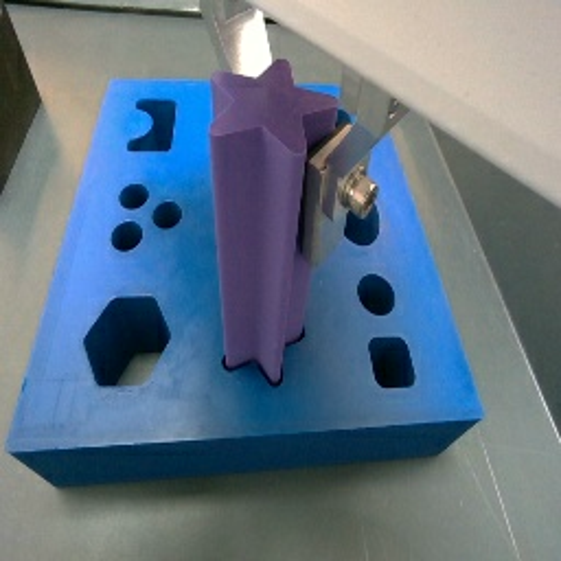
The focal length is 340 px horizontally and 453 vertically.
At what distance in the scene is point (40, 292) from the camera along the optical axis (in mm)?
245

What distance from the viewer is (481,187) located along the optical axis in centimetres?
29.9

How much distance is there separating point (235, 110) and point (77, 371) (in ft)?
0.412

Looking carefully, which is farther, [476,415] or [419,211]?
[419,211]

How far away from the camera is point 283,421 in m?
0.163

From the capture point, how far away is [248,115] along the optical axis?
0.371 feet

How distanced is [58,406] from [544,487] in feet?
0.903

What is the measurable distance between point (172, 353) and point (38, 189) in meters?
0.206

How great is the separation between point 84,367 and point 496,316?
282 mm

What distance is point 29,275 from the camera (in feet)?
0.822

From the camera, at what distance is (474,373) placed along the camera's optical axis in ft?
0.782

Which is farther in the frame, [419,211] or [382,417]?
[419,211]

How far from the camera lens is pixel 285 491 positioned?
196 mm

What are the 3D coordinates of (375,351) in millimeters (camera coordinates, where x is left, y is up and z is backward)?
(-58, -31, -196)

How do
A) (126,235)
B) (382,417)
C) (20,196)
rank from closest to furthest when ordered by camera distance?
(382,417) → (126,235) → (20,196)

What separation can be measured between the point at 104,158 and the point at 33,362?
0.388 ft

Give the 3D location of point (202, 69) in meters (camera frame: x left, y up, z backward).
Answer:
(0.082, 0.182, -0.390)

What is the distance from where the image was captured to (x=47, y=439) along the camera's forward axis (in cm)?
15.3

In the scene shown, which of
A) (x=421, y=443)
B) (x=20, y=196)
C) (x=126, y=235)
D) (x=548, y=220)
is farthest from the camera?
(x=20, y=196)

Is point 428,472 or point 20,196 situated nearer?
point 428,472

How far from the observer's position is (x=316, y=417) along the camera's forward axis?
0.165 metres

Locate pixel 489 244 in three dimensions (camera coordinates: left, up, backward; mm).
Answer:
(-181, 23, -284)

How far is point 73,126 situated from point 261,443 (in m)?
0.304
